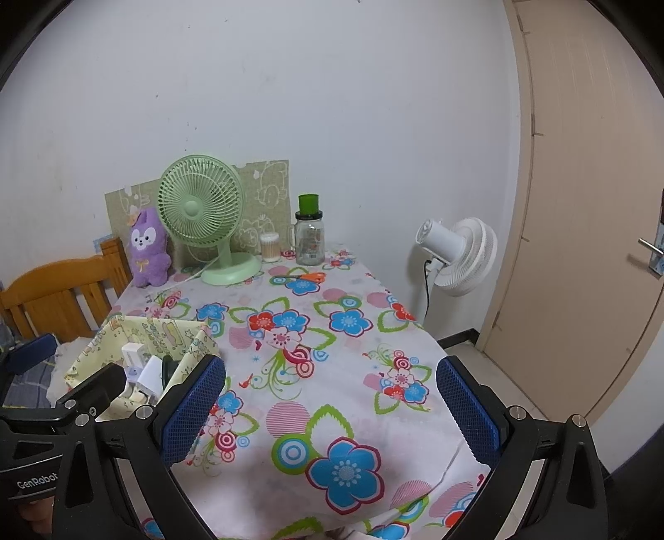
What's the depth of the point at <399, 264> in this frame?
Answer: That's 37.6 inches.
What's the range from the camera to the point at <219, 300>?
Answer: It's about 21.2 inches away.
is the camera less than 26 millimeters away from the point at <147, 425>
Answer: Nope
